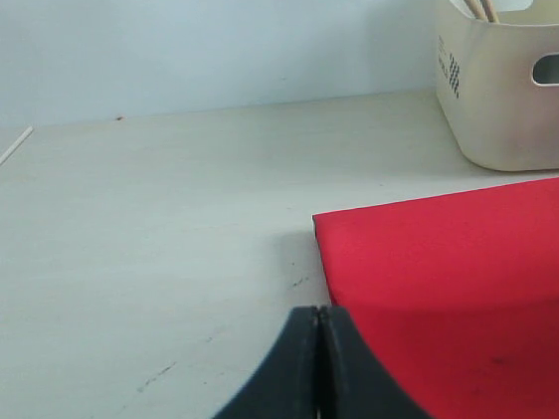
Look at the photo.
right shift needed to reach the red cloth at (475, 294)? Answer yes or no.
Yes
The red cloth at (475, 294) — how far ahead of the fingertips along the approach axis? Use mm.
Roughly 196 mm.
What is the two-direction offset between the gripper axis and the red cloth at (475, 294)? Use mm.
Right 108 mm / down 100 mm.
